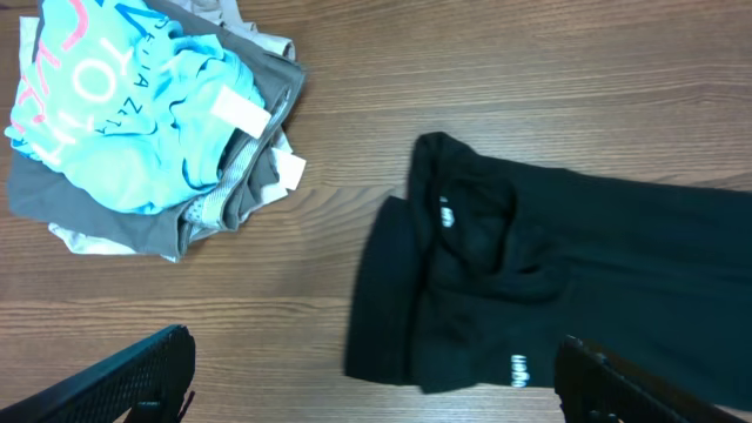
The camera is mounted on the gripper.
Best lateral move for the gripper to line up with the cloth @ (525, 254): right.
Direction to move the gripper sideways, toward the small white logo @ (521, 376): right.
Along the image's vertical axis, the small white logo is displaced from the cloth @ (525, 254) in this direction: down.
